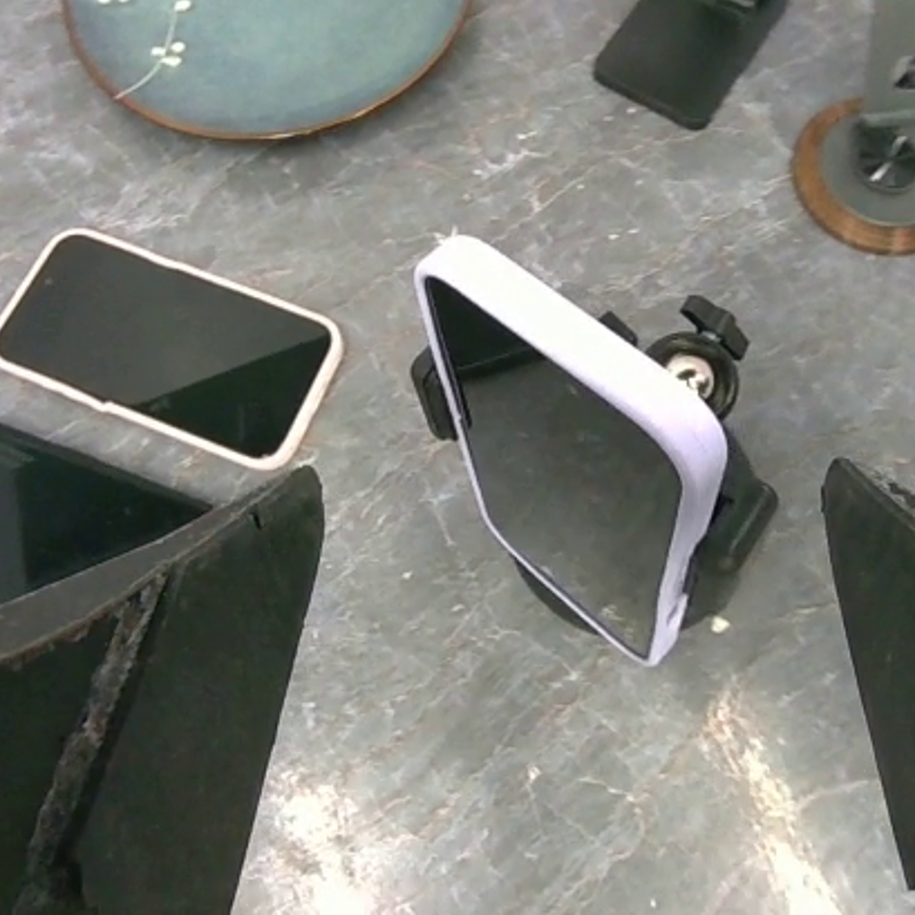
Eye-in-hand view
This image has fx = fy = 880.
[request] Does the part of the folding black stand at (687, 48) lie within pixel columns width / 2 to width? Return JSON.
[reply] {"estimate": "yes"}
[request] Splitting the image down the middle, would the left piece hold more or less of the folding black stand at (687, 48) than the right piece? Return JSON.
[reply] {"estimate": "less"}
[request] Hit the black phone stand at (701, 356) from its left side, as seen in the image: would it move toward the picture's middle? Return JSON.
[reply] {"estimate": "no"}
